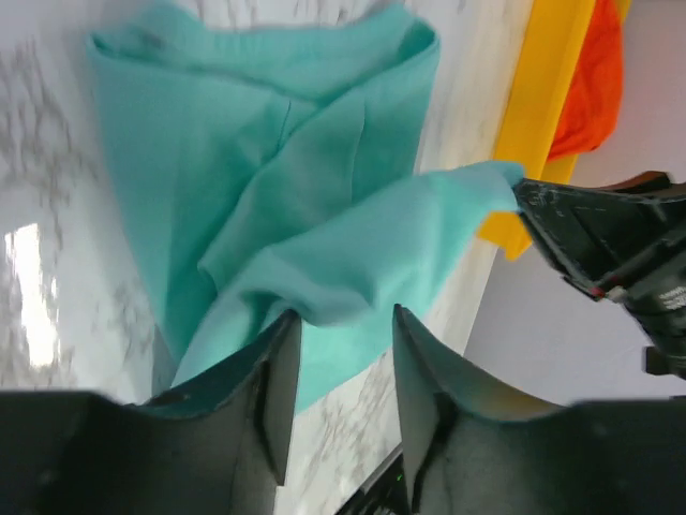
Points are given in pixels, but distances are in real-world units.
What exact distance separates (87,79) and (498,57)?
16.04 inches

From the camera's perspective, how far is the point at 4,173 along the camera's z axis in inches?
5.34

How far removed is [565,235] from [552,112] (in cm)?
26.2

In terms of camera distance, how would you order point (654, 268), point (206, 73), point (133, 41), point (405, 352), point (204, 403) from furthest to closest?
point (654, 268), point (206, 73), point (133, 41), point (405, 352), point (204, 403)

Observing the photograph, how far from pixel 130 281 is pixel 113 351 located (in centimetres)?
3.4

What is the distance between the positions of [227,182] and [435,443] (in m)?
0.169

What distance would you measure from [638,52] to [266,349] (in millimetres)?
763

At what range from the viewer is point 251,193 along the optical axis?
0.214 m

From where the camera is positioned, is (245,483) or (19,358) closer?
(245,483)

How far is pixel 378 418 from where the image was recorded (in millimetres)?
535

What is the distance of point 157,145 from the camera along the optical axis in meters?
0.169

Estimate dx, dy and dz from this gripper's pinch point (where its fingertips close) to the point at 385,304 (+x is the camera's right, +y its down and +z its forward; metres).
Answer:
(0.021, 0.005, 0.073)

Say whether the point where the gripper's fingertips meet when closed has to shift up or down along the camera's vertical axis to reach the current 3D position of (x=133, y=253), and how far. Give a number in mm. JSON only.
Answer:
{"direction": "up", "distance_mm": 21}

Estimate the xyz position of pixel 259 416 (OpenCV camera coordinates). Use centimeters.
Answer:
(-1.7, 3.0, 7.9)

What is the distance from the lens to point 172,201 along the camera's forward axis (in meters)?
0.183

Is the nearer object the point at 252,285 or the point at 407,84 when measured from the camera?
the point at 252,285

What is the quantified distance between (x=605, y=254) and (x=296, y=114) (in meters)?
0.212

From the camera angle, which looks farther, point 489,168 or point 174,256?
point 489,168

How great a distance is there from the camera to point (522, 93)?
48.7 centimetres

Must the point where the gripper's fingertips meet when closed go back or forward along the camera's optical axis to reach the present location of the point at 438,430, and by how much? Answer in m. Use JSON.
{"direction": "back", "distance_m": 0.083}

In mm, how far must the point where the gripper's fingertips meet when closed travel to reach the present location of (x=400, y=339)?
37

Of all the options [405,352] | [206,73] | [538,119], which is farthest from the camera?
[538,119]

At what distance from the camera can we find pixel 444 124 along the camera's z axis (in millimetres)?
386

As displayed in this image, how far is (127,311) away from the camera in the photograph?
19.0cm

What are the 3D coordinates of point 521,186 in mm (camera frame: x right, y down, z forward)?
(110, -47, 268)

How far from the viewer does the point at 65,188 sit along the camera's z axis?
15.2cm

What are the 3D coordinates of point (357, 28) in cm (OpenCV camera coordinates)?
(0.5, -13.4, 24.3)
